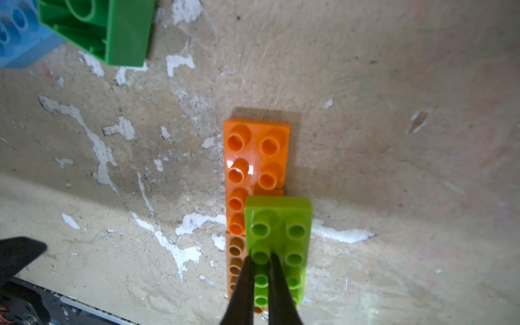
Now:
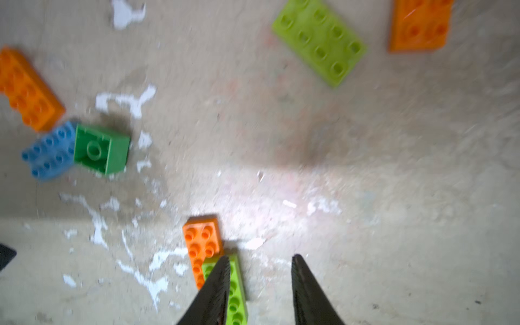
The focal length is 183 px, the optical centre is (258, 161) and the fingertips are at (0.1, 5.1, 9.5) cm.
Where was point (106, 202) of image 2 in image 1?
[113, 124]
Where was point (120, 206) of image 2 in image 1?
[136, 134]
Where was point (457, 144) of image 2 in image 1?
out of view
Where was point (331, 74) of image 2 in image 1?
out of view
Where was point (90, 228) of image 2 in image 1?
[91, 161]
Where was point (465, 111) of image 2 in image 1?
out of view
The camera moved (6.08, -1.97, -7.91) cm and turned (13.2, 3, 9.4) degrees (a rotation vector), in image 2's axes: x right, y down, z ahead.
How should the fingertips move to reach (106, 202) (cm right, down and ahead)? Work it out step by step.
Match in image 1: (113, 124)
Lens distortion: small, but non-square pixels can throw off triangulation
Depth by eye ≈ 18.6 cm
Right of the camera ≈ -15.5 cm
Down from the camera ≈ 3.9 cm
Offset = (right, down, depth) - fingertips = (-15.5, 3.9, 18.6) - (0.1, 5.1, 9.5) = (-15.6, -1.2, 9.1) cm
Between the fingers? no
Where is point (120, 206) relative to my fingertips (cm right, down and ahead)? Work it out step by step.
Match in image 1: (136, 134)
Lens distortion: small
Corrected for the turn = (136, 134) rotated by (-13.2, -3, -9.4) degrees = (122, 198)
Parallax in y = 198 - 206 = -8 px, too small to triangulate
Depth by eye ≈ 18.6 cm
Right of the camera ≈ -14.1 cm
Down from the camera ≈ 4.2 cm
Offset = (right, down, depth) - fingertips = (-14.1, 4.2, 18.6) - (0.1, 5.1, 9.5) = (-14.2, -0.9, 9.1) cm
Between the fingers? no
